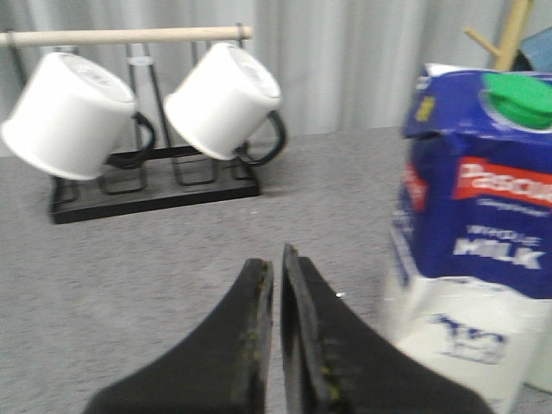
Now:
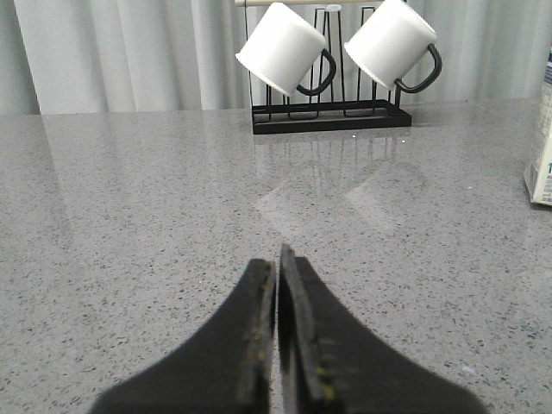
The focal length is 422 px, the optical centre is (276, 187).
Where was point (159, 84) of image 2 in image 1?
out of view
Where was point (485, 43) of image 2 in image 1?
[348, 70]
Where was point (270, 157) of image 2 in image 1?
[56, 288]
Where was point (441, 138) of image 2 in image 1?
[290, 223]
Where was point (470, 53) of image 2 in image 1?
[332, 82]
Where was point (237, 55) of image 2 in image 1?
[6, 126]
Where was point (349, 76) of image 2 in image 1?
hidden
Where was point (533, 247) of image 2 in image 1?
out of view
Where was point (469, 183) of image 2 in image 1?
hidden
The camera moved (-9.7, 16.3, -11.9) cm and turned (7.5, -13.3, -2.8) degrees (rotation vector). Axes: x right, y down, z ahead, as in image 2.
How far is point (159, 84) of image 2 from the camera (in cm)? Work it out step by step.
Match in image 1: out of view, so can't triangulate
Depth by eye ≈ 74.9 cm
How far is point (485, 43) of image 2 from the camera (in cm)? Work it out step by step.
Match in image 1: (348, 70)
Lens distortion: small
With the camera's turn undone = (348, 70) rotated by (-7.5, 13.3, 2.8) degrees = (456, 128)
Shift in y = 128 − 43 = 85 px
Pixels from centre = 128 − 187 = -59 px
Depth = (focal length × move down − pixels from centre × move ahead) ÷ shift = (422 × 16.3 − (-59) × (-11.9)) ÷ 85 = (6878.6 − 702.1) ÷ 85 = 6176.5 ÷ 85 = 72.7 cm
